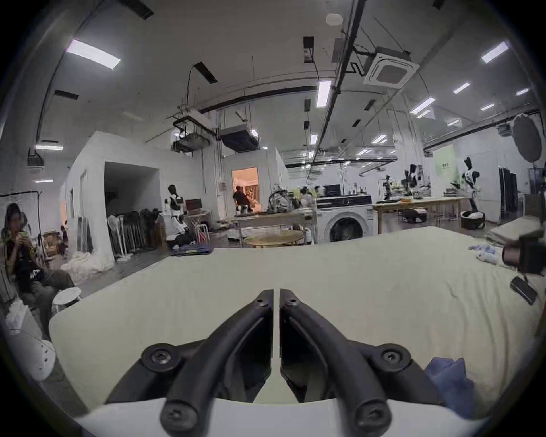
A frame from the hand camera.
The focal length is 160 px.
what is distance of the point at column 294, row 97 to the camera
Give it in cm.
approx. 549.2 centimetres
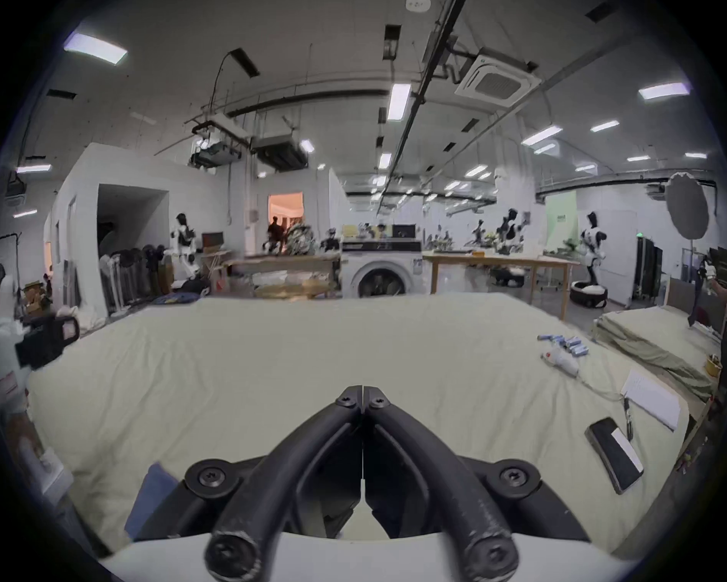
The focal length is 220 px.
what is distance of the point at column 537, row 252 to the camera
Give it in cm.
approx. 162.4 centimetres
